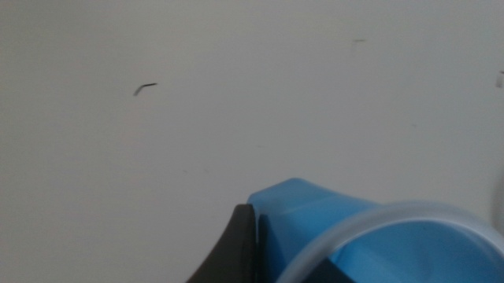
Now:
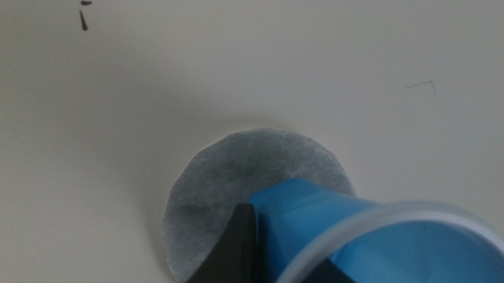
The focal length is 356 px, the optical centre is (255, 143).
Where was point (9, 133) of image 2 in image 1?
[447, 141]
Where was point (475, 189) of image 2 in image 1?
out of view
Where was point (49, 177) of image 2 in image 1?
[461, 170]
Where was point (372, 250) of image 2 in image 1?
moved
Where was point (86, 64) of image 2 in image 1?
[490, 113]
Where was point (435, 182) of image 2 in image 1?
out of view
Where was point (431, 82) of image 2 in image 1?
out of view
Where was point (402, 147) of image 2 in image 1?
out of view
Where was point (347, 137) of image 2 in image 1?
out of view
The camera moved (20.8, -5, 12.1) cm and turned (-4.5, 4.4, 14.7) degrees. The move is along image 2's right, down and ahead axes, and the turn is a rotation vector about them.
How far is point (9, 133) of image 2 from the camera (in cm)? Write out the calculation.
In image 1: (447, 141)
Lens distortion: small
Without the rotation = (447, 141) rotated by (4.5, -4.4, -14.7) degrees = (405, 70)
Parallax in x = 405 - 9 = 396 px
Pixels from centre = 405 - 255 = 150 px
Depth = (focal length * move right - pixels from centre * move ahead) / parallax = (356 * 20.8 - 150 * 12.1) / 396 = (7404.8 - 1815) / 396 = 5589.8 / 396 = 14.1 cm
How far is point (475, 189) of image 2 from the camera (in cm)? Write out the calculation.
In image 1: out of view, so can't triangulate
Estimated depth ≈ 18.1 cm
